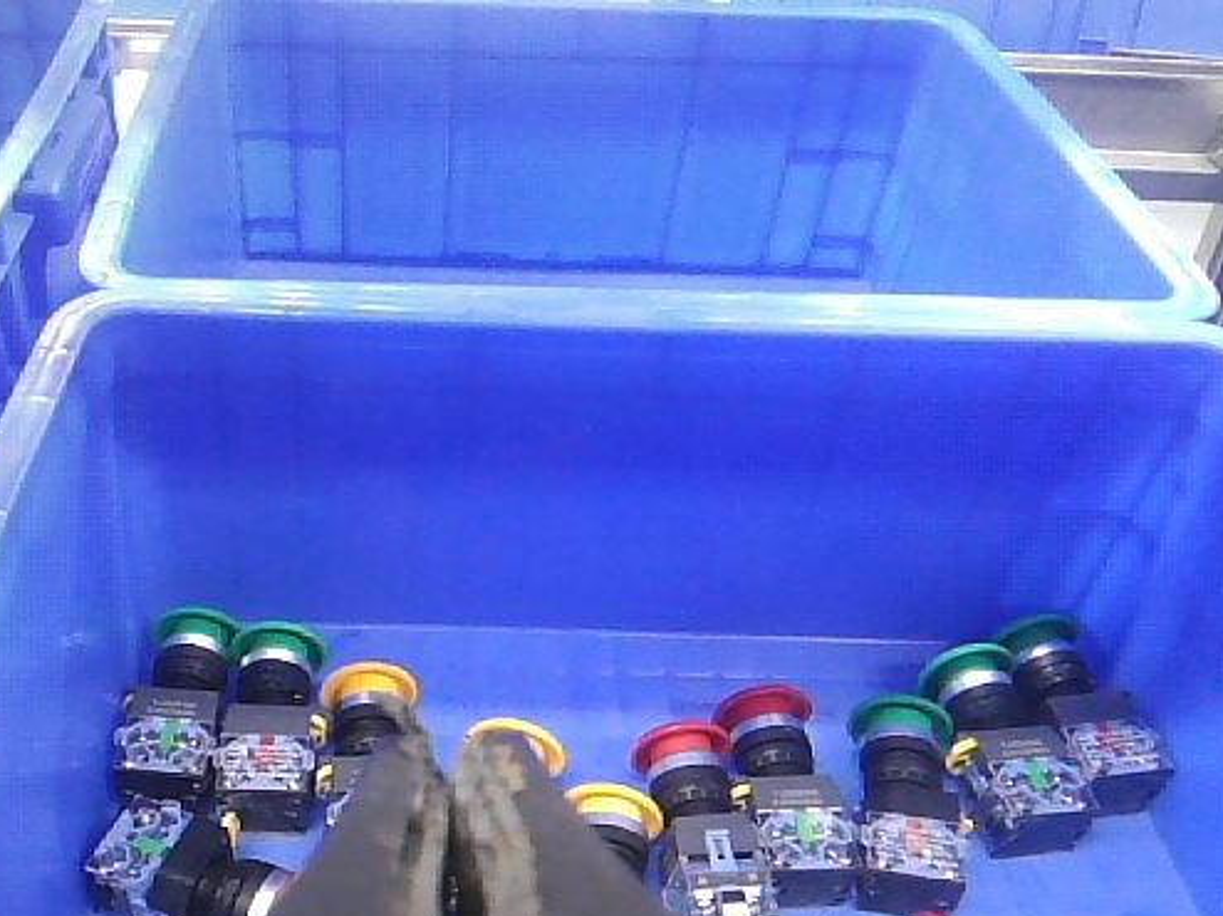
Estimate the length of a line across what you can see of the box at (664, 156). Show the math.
True size ≈ 42.4 cm
Opposite edges: (125, 143), (1105, 167)
Apparent size = √((1105 − 125)² + (167 − 143)²) = 980 px
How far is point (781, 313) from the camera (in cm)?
43.5
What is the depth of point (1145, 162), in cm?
96.5
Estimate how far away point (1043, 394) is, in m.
0.448
